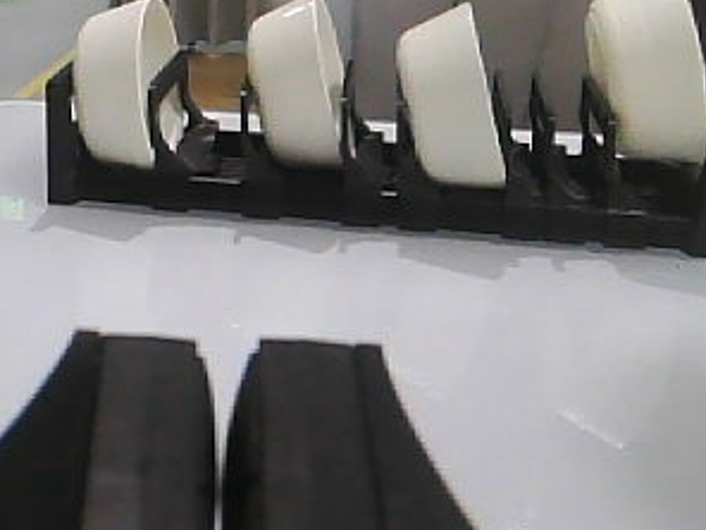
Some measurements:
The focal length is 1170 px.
Q: From the camera's point of view, is the black rack at pixel (387, 177) or the point at (275, 495) farther away?
A: black rack at pixel (387, 177)
Q: How far is the point at (332, 273) from me, looking through this camera, in millimeters? Just the number.
A: 659
Q: What's the depth of the point at (91, 280) in this frame, in millimeters? Just the number.
A: 631
Q: Is the point at (58, 137) out past 1000 millimeters from the camera? Yes or no?
A: no
Q: How far away from the viewer does the point at (511, 189) sit, in millimeters? Just the number.
A: 724
